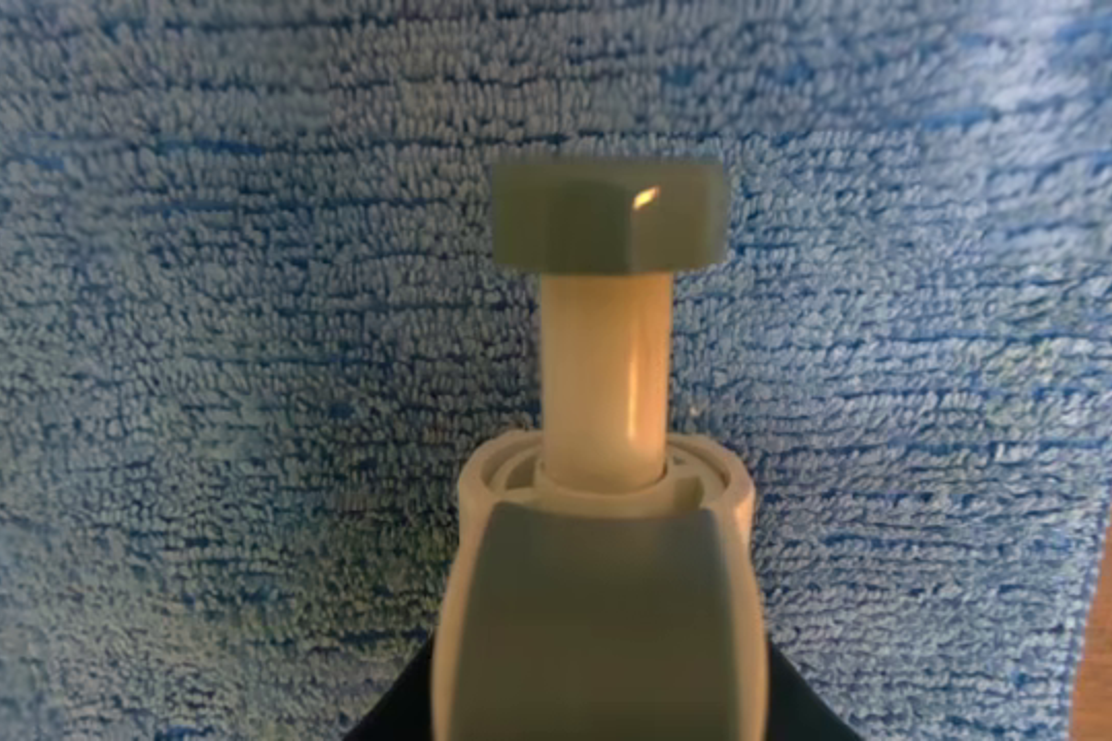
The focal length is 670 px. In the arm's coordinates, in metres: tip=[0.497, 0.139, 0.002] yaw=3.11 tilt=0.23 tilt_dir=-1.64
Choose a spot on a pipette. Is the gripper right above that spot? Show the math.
Pipette: at (602, 589)
Going straight down, the gripper lands at: (580, 609)
Offset right in the picture: about 0.003 m
Offset up in the picture: about 0.021 m
Picture right, in the arm's axes = (cos(yaw), sin(yaw)) = (cos(3.11), sin(3.11)) = (-1.000, 0.032)
Picture up, in the arm's axes = (-sin(yaw), cos(yaw)) = (-0.032, -1.000)
Move = offset right * picture right + offset up * picture up = 0.003 * (-1.000, 0.032) + 0.021 * (-0.032, -1.000) = (-0.004, -0.021) m
New position = tip + move = (0.497, 0.139) + (-0.004, -0.021) = (0.493, 0.118) m
Length of the move = sqrt((-0.004)^2 + (-0.021)^2) = 0.021 m
Lined up (within 0.02 m)? 0.021 >= 0.02, so no
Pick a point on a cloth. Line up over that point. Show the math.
Cloth: at (182, 309)
Going straight down, the gripper lands at: (580, 609)
Offset right in the picture: about -0.054 m
Offset up in the picture: about 0.044 m
Picture right, in the arm's axes = (cos(yaw), sin(yaw)) = (cos(3.11), sin(3.11)) = (-1.000, 0.032)
Picture up, in the arm's axes = (-sin(yaw), cos(yaw)) = (-0.032, -1.000)
Move = offset right * picture right + offset up * picture up = -0.054 * (-1.000, 0.032) + 0.044 * (-0.032, -1.000) = (0.053, -0.046) m
New position = tip + move = (0.497, 0.139) + (0.053, -0.046) = (0.550, 0.093) m
Length of the move = sqrt(0.053^2 + (-0.046)^2) = 0.070 m
Lined up before moving (within 0.02 m)? 0.070 >= 0.02, so no
